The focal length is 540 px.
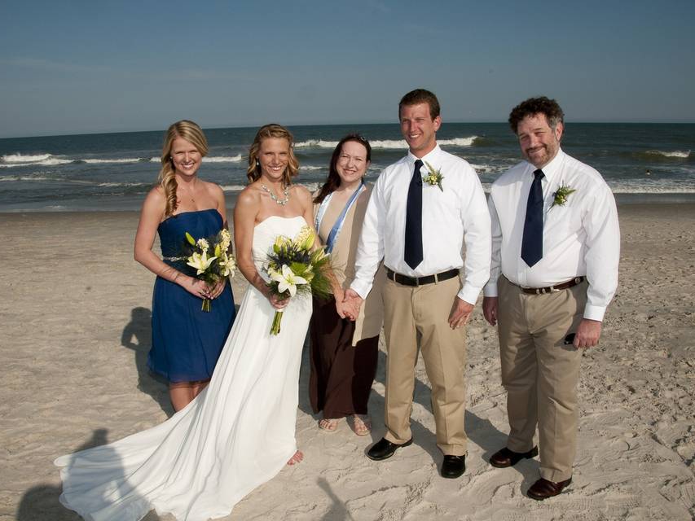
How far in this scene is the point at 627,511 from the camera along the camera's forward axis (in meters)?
3.45

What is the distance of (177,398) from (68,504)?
3.23 feet

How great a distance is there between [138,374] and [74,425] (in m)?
1.04

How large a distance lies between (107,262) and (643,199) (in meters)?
17.2

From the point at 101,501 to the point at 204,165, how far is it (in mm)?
31815

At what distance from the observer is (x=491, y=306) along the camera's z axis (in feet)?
12.5

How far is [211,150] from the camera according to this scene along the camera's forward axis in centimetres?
4630

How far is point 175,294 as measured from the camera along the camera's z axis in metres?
4.05

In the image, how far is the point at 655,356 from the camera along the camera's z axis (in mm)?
5817

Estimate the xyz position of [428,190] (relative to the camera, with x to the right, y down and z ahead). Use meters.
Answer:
(0.53, -0.46, 3.54)

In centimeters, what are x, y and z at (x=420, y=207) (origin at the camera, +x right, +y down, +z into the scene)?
(48, -34, 353)

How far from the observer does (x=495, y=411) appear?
4.86 metres

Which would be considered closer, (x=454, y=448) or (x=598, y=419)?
(x=454, y=448)

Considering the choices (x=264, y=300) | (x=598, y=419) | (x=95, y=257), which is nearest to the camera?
(x=264, y=300)

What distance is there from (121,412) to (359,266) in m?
2.74

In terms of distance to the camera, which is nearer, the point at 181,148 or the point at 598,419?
the point at 181,148

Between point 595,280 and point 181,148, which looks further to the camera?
point 181,148

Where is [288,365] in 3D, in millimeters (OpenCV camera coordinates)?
(-423, 760, 3879)

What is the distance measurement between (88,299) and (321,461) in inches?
214

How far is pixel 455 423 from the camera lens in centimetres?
378

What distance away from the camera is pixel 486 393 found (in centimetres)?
522

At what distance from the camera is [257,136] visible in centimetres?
383

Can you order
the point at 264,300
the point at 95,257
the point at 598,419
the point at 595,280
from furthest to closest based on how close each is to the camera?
the point at 95,257
the point at 598,419
the point at 264,300
the point at 595,280
